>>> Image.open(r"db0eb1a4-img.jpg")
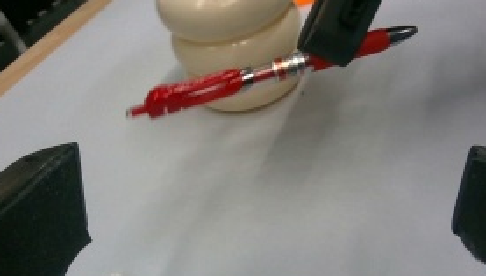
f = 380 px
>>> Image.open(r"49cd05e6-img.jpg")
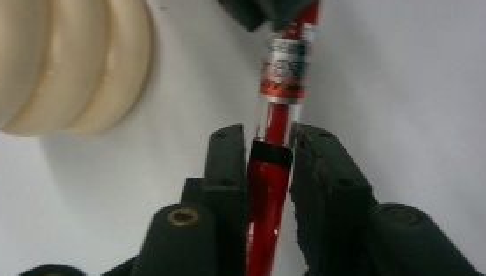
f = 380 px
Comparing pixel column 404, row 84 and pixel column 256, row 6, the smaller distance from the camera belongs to pixel column 256, row 6.
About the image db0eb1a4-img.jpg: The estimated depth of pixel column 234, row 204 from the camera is 0.249 m.
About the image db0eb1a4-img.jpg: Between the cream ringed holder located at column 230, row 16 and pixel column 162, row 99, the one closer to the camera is pixel column 162, row 99.
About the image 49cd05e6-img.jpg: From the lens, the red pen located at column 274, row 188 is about 0.089 m away.
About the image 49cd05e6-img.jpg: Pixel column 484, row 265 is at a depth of 0.148 m.
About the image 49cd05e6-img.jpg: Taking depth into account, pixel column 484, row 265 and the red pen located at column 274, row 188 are 0.111 m apart.
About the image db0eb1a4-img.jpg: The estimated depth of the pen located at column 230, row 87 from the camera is 0.188 m.
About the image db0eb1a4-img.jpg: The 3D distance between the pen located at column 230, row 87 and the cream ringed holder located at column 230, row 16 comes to 0.080 m.
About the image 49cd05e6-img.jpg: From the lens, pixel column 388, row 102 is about 0.162 m away.
